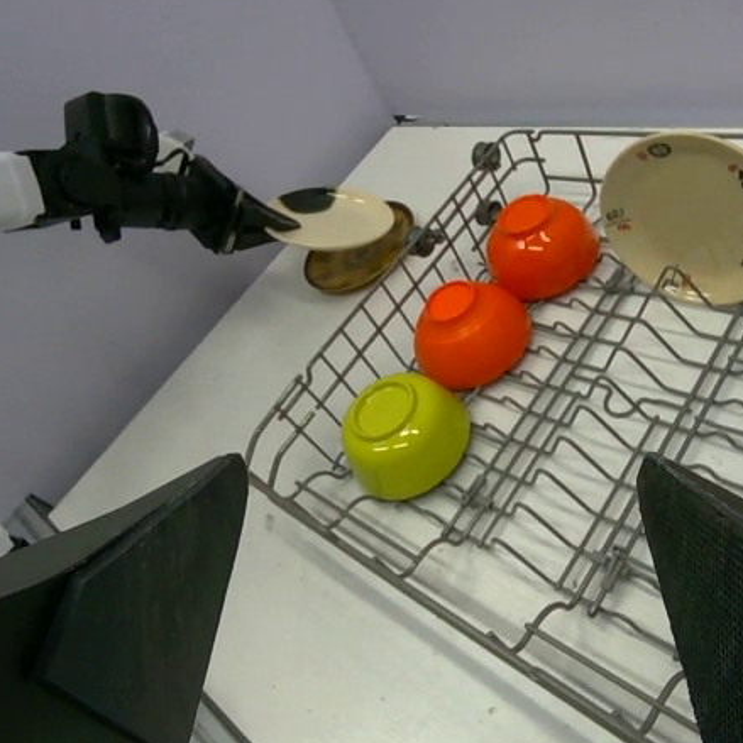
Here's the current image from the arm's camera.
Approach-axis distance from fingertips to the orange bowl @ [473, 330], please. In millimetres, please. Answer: 306 millimetres
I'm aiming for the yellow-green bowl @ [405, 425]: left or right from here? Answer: left
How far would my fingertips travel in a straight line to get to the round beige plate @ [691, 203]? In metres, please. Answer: 0.433 metres
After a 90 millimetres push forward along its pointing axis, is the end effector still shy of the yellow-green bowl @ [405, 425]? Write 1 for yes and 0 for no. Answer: 1
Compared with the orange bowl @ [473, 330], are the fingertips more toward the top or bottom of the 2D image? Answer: bottom
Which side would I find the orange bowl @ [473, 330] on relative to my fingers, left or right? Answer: right
